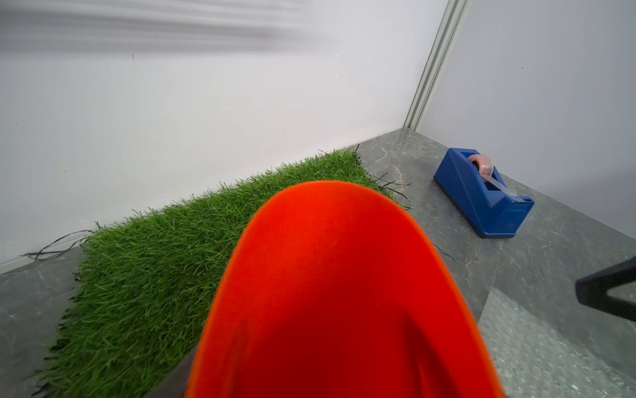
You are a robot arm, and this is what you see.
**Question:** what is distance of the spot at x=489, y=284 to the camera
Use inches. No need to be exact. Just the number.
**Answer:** 11

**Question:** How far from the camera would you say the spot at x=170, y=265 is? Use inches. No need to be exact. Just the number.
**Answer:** 8

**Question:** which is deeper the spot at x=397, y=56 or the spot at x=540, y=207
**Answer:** spot at x=397, y=56

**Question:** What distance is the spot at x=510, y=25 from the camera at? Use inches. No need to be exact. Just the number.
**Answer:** 18

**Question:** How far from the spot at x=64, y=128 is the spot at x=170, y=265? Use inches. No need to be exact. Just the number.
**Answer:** 7

